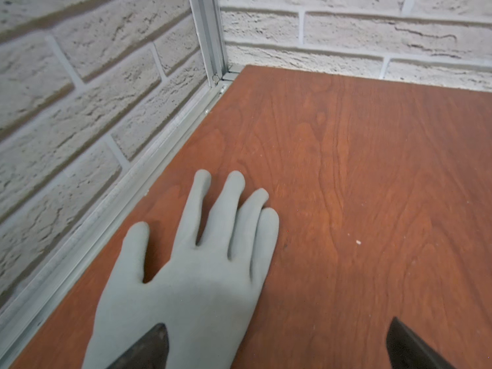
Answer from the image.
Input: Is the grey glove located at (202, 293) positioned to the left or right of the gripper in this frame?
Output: Left
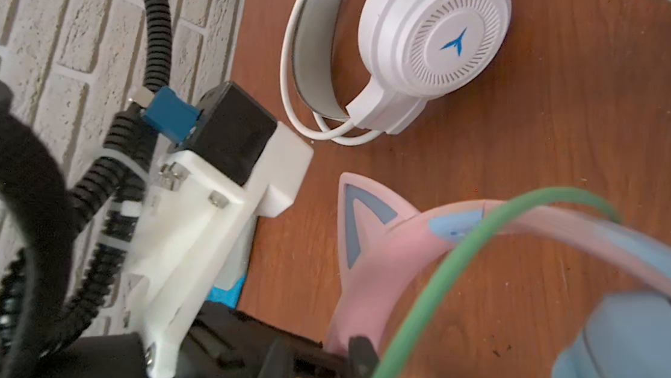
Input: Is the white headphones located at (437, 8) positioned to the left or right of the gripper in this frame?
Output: Right
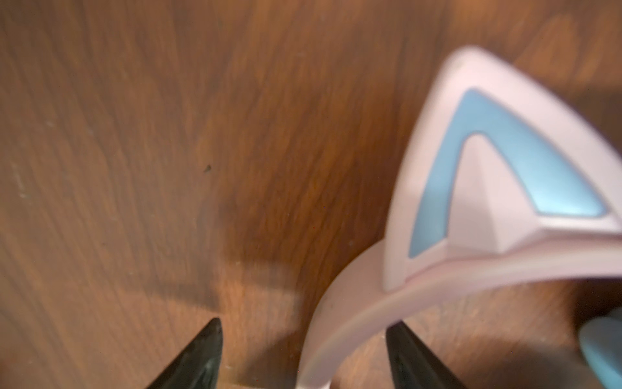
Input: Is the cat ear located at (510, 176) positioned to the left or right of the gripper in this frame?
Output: Right
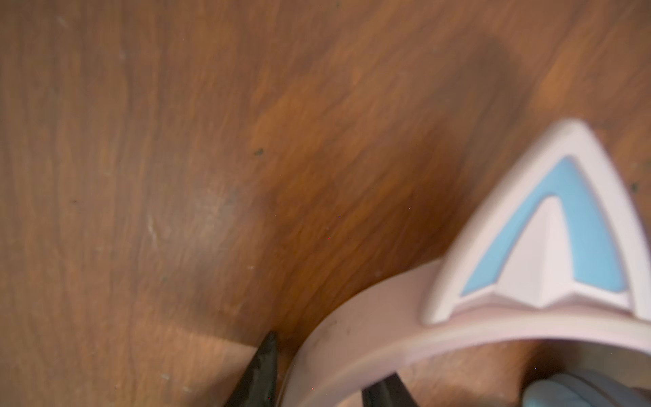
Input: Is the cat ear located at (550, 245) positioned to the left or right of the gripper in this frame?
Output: Right
